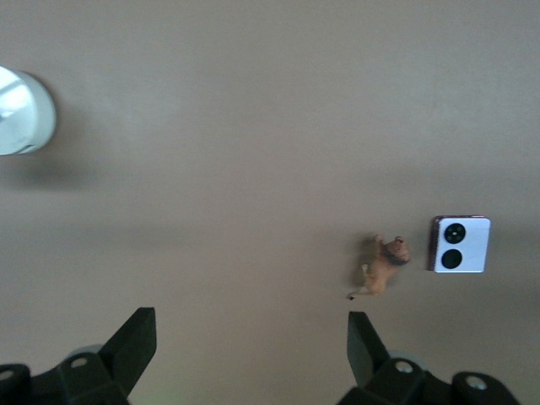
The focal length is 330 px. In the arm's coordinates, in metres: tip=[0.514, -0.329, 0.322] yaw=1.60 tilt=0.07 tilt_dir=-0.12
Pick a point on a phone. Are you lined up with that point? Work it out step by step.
Phone: pixel (460, 236)
Where the gripper would land: (268, 212)
Offset right in the picture: about 0.278 m
Offset up in the picture: about -0.036 m
Picture right, in the arm's axes = (cos(yaw), sin(yaw)) = (cos(1.60), sin(1.60)) = (-0.029, 1.000)
Picture up, in the arm's axes = (-sin(yaw), cos(yaw)) = (-1.000, -0.029)
Move = offset right * picture right + offset up * picture up = 0.278 * (-0.029, 1.000) + (-0.036) * (-1.000, -0.029) = (0.028, 0.279) m
Goal = tip + move = (0.514, -0.329) + (0.028, 0.279) = (0.542, -0.050) m
Distance to move = sqrt(0.028^2 + 0.279^2) = 0.280 m
Lined up (within 0.02 m)? 0.280 >= 0.02, so no
